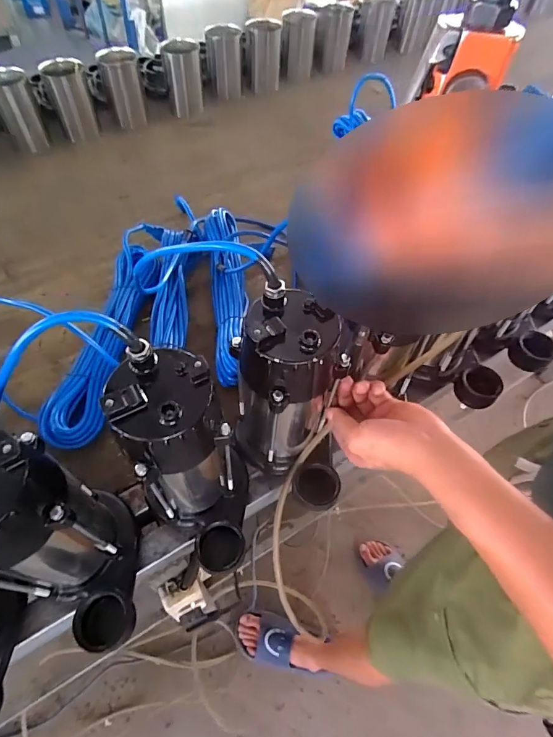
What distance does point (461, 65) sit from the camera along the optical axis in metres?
0.196

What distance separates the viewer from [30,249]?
2.372 ft

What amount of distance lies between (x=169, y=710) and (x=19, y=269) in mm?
1107

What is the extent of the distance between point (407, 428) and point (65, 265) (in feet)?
2.157

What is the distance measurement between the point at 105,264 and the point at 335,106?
30.74 inches

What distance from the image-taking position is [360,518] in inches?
49.48

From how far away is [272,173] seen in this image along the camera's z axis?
89.1cm

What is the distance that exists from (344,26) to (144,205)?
2.968ft

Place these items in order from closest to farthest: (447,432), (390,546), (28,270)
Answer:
(447,432) < (28,270) < (390,546)

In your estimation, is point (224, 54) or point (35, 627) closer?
point (35, 627)

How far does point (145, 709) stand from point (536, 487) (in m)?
1.090

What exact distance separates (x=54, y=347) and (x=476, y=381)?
0.626m

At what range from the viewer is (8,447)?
264mm

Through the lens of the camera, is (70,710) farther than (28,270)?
Yes

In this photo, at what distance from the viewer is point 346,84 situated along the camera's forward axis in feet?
3.804

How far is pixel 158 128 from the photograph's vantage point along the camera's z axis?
1.008m

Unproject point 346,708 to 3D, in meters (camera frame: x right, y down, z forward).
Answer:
(0.182, 0.903, 1.026)

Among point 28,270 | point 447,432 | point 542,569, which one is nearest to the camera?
point 542,569

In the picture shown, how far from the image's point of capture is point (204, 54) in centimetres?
108.0

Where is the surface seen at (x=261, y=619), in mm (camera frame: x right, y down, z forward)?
(-46, 694, 1065)

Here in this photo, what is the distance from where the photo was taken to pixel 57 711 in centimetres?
96.7

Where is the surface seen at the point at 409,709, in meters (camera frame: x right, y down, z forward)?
(0.350, 0.907, 1.035)

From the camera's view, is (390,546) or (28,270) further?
(390,546)
